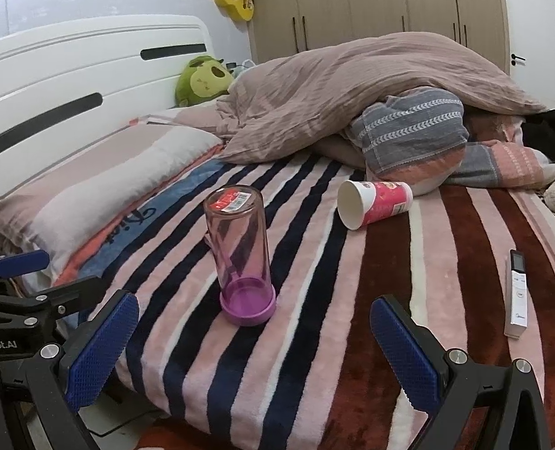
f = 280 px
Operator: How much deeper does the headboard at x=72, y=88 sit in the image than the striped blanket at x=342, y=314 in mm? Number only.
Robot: 360
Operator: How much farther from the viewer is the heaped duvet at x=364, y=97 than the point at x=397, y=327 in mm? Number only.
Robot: 481
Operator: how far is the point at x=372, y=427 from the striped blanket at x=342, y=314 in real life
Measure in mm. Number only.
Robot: 146
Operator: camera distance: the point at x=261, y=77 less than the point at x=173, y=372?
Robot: no
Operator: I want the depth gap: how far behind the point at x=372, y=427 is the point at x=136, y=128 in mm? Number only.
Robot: 644
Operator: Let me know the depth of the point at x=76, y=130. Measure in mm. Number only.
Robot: 737
